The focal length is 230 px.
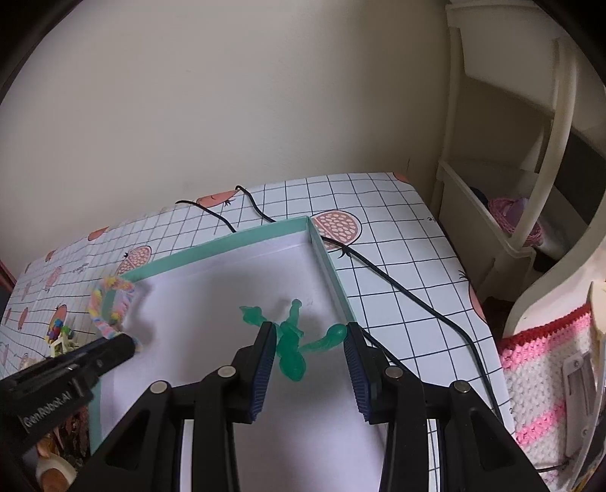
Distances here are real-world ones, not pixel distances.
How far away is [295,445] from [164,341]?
13.7 cm

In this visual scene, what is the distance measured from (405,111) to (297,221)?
250 mm

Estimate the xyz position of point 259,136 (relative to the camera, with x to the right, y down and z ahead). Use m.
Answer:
(-0.068, -0.189, 0.293)

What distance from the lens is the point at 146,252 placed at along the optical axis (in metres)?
0.257

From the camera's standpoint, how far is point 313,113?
0.272 m

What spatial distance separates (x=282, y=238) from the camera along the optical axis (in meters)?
0.211

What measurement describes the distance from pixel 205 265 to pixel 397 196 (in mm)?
232

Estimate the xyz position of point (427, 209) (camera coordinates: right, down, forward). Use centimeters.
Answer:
(14.3, -7.0, 24.5)

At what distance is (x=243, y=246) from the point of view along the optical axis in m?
0.206

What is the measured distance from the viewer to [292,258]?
0.689 feet

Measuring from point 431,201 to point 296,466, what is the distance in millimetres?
430

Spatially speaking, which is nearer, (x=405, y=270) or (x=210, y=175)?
(x=405, y=270)

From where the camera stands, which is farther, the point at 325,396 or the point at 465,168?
the point at 465,168

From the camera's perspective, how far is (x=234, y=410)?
0.205ft

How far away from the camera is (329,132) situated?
0.294 meters

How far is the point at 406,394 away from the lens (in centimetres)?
6.2

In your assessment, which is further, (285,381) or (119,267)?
(119,267)

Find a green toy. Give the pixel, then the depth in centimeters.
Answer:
[292,341], 13.1 centimeters
